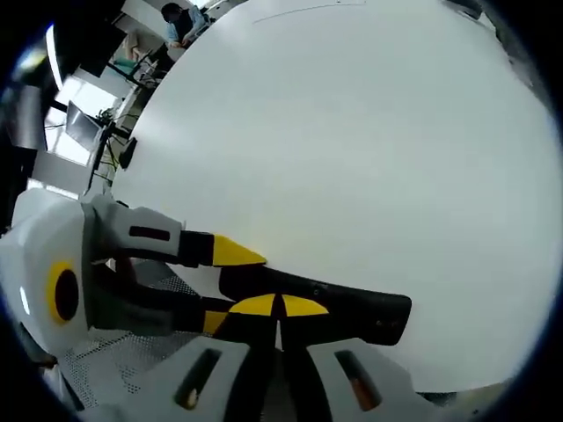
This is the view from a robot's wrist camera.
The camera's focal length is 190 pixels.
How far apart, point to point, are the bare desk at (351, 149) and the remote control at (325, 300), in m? Best guess: 0.117 meters.
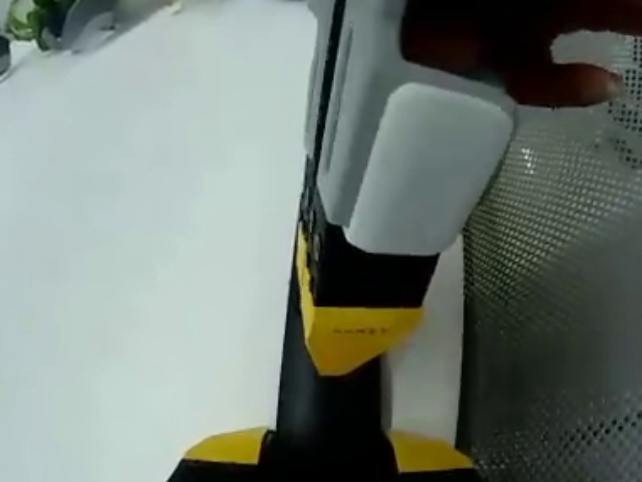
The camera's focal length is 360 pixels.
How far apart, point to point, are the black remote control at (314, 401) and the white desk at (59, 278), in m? Best guess: 0.156 meters.
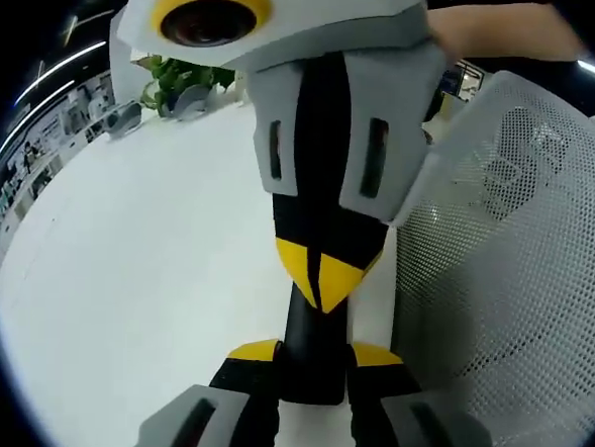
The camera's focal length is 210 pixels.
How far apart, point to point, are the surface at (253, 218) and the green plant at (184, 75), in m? Best guess: 0.543 meters.
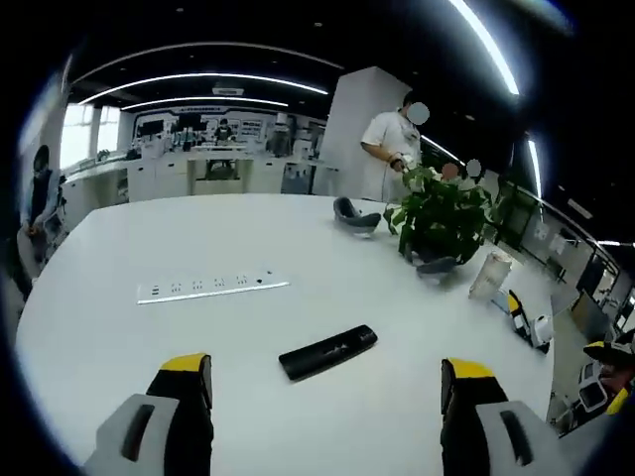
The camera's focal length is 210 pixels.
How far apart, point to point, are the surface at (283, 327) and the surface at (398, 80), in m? Best guess: 3.027 meters.
